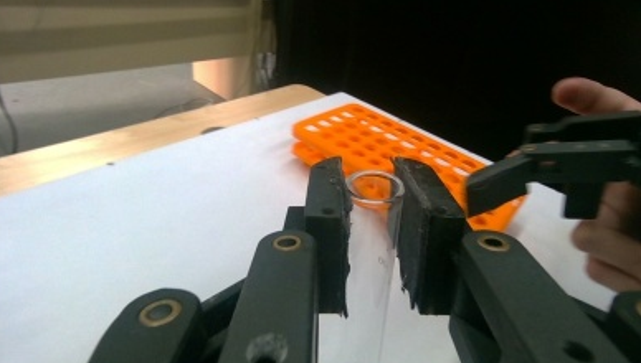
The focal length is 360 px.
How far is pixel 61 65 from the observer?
1.319m

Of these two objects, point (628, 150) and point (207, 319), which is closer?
point (207, 319)

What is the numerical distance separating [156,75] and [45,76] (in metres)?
1.055

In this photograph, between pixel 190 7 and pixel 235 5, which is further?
pixel 235 5

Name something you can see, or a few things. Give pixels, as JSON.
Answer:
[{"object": "clear test tube", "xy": [364, 258]}]

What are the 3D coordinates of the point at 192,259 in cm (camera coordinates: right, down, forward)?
(-10.3, 6.4, 29.2)

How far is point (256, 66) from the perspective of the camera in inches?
74.38

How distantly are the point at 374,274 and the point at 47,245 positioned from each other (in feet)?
0.969

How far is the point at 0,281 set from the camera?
25.2cm

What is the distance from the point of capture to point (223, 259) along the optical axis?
29.7cm

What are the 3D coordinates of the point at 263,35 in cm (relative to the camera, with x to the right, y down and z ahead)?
(-28.9, -74.5, 182.9)

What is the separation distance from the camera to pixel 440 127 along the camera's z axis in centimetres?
120.3

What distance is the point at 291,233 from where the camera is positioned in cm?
7.7

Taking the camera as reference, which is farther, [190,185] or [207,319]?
[190,185]

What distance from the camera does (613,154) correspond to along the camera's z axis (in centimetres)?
16.4

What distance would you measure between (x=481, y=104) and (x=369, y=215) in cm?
112.7

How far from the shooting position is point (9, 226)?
0.960 feet

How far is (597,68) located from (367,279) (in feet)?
3.467
